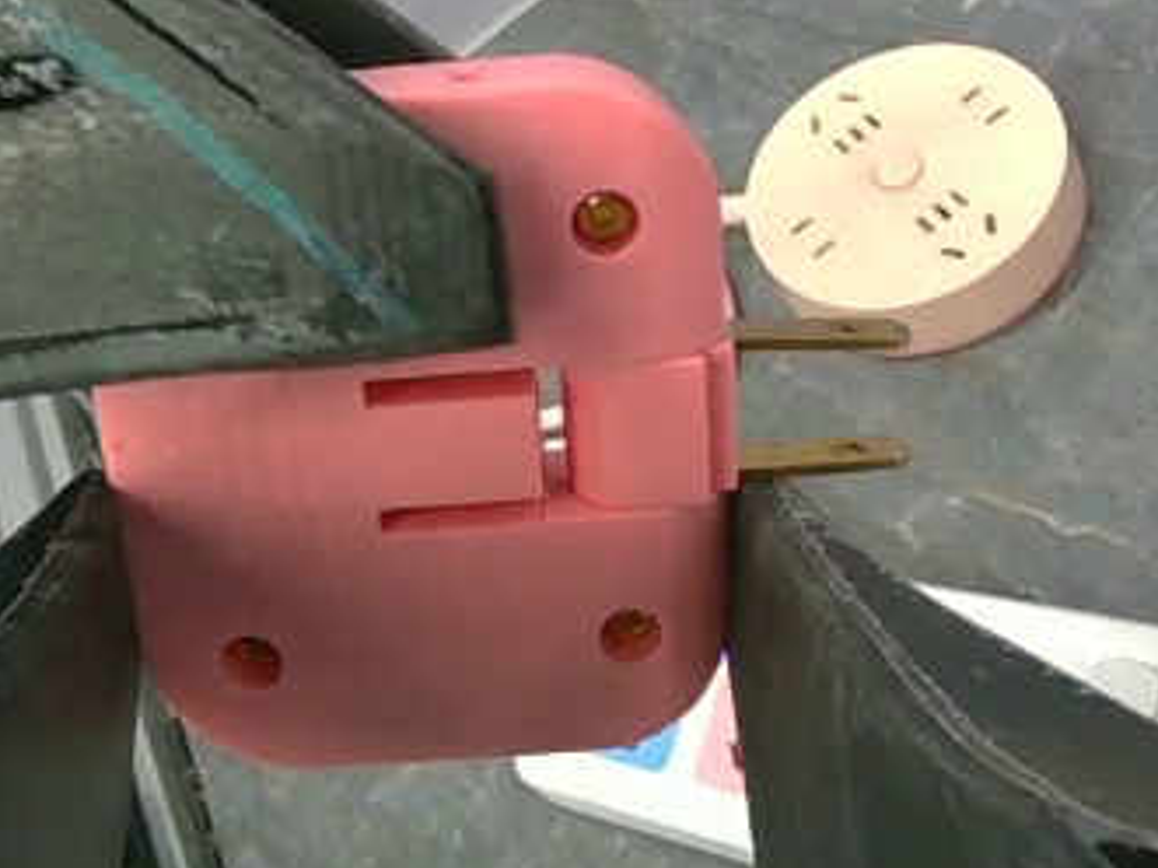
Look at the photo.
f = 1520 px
Need depth of the plug from the camera. Measure in millimetres. Reply in plain English.
The picture puts the plug at a depth of 136 mm.
Does a 200 mm opening suffice to grasp the round socket across its width?
Yep
How far is the round socket from me, looking through this camera? Measure in millimetres. Reply in plain English.
The round socket appears at a camera distance of 460 mm.
